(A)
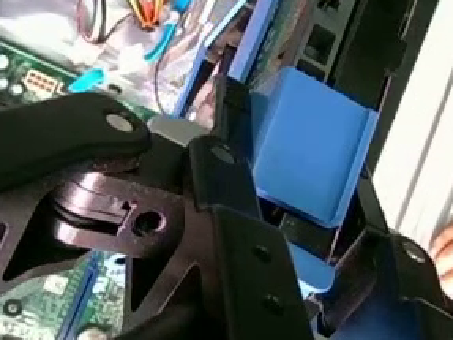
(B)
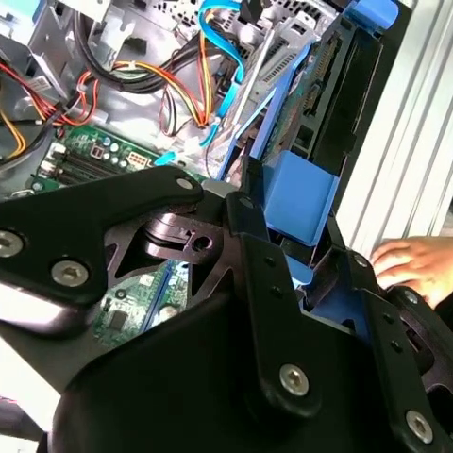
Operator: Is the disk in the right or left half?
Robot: right
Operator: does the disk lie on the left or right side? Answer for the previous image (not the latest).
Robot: right
